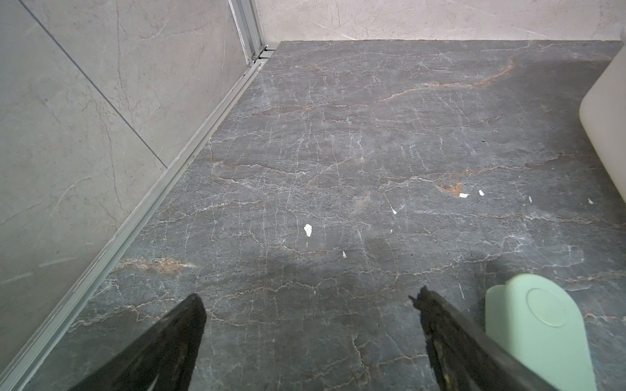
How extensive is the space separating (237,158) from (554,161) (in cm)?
29.1

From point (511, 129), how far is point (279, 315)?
0.855 feet

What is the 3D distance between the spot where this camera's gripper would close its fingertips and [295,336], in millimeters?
57

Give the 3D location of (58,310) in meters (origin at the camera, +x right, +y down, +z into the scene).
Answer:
(-0.193, 0.088, 0.166)

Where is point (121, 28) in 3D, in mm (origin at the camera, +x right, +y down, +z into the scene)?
(-205, -159, 234)

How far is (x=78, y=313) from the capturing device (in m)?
0.16

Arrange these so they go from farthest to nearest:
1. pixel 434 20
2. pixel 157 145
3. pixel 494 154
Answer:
pixel 434 20 → pixel 157 145 → pixel 494 154

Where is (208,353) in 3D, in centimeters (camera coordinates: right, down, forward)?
(-6.6, 9.8, 13.7)

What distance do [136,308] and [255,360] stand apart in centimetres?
9.8

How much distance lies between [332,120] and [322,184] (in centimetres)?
8.6

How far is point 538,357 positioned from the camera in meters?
0.10

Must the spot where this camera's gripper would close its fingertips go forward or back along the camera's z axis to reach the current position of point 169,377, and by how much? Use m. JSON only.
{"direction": "back", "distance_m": 0.017}

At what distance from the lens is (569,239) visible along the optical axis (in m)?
0.15

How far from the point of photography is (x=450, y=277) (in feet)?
0.48

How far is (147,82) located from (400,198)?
30.9 centimetres

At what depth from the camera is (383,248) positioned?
0.16 m

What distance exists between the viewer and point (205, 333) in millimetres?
144

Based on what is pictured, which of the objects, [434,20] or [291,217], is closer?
[291,217]

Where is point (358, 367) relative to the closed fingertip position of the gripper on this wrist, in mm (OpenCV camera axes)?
(26, 46, 29)

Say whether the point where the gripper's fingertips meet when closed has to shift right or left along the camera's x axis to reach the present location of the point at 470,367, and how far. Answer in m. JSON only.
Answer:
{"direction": "right", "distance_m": 0.049}

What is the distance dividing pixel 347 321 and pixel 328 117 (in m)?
0.19

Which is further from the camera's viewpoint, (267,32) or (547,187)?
(267,32)

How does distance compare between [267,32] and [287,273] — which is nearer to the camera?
[287,273]

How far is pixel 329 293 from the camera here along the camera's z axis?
0.15 metres

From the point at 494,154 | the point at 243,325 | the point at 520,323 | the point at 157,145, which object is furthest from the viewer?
the point at 157,145

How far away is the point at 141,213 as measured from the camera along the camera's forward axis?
224 mm

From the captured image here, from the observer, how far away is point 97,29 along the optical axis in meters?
0.21
